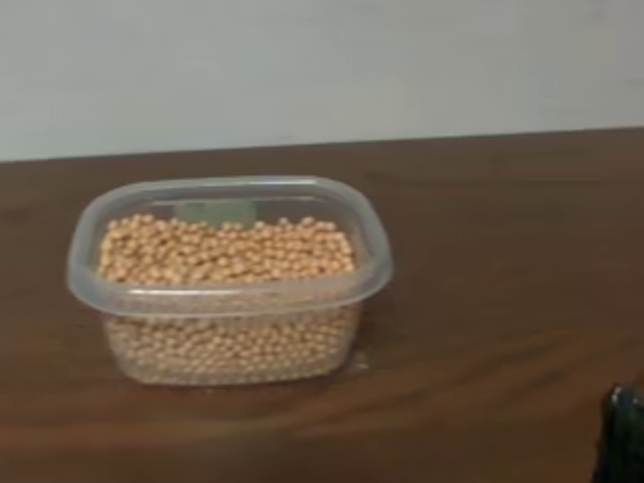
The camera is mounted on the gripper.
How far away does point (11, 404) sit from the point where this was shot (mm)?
334 millimeters
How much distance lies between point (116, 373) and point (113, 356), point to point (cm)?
1.8 centimeters
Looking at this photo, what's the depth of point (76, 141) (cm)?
59.0 centimeters
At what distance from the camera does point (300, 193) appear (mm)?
403 millimeters
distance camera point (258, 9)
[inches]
22.4 inches
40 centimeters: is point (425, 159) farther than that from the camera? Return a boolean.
true
